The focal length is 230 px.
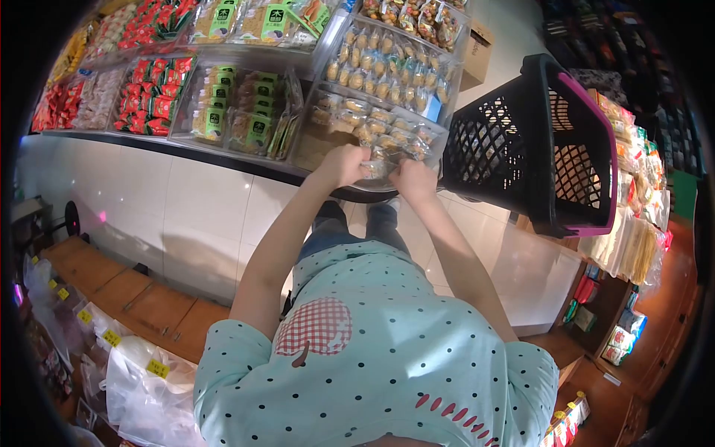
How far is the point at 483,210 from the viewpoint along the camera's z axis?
161.8 cm

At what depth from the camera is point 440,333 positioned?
196 millimetres

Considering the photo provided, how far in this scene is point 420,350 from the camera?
0.184 meters

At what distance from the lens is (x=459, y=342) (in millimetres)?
190

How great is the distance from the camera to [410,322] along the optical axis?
203 millimetres

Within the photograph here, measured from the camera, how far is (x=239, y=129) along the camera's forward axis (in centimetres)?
40.7

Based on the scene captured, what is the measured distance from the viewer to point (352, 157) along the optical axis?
1.231 ft

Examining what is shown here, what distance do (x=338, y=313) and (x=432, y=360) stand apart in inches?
3.81

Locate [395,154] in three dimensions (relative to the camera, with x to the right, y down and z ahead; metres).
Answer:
(0.073, -0.175, 0.491)

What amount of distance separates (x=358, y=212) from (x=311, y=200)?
1.023 m

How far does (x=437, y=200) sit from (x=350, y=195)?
256 millimetres

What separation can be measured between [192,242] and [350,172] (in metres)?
1.313

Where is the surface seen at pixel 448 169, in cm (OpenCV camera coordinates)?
(27.3, -20.0, 68.1)

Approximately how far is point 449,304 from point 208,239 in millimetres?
1430

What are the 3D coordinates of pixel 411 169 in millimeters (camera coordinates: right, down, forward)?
(87, -113, 394)

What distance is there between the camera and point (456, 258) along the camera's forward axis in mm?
345

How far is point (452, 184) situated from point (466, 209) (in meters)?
1.040

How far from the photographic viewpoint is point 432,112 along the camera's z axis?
46.5 centimetres
